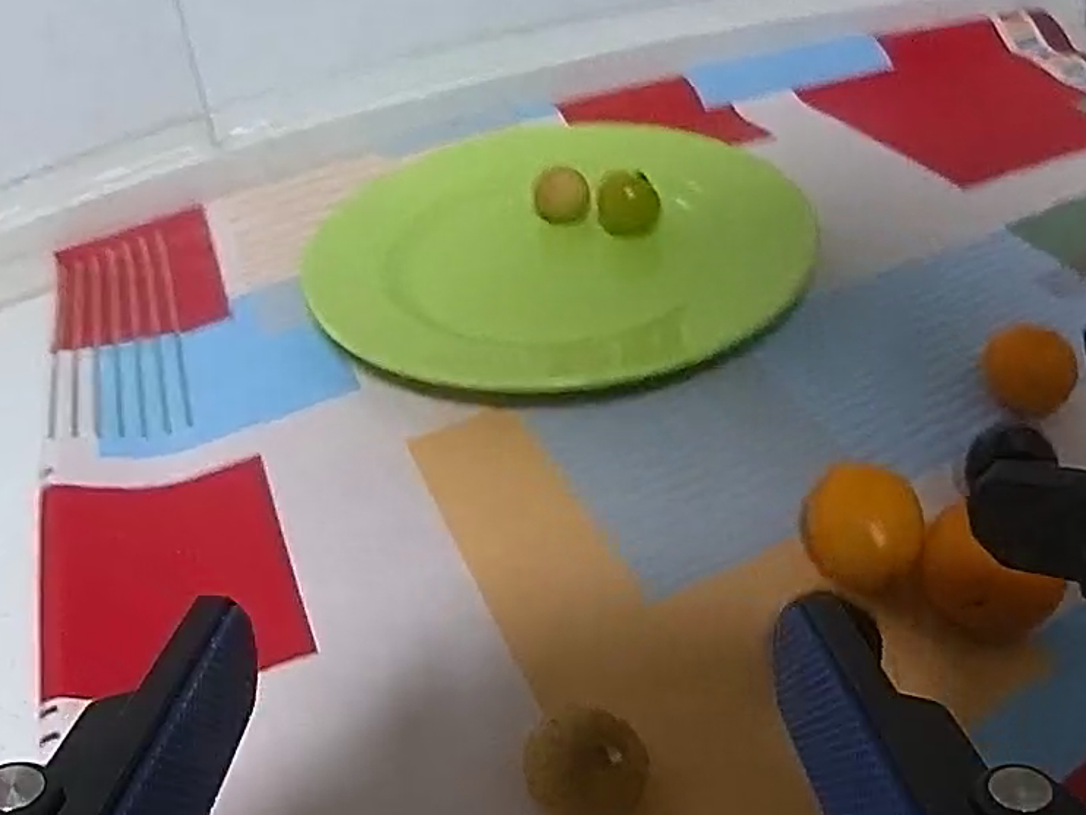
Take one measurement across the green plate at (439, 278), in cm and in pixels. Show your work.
Physical span: about 21.6 cm
Edge pixels: (301, 264), (813, 253)
Span in the image = sqrt((813 - 301)^2 + (264 - 253)^2) = 512 px
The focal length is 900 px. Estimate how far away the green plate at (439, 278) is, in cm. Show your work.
Distance = focal length * physical span / span in the image = 900 * 21.6 / 512 = 38.0 cm
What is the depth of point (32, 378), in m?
0.38
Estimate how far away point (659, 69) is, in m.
0.52
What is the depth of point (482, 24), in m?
0.48
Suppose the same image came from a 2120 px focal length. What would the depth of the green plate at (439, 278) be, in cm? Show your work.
Distance = focal length * physical span / span in the image = 2120 * 21.6 / 512 = 89.4 cm
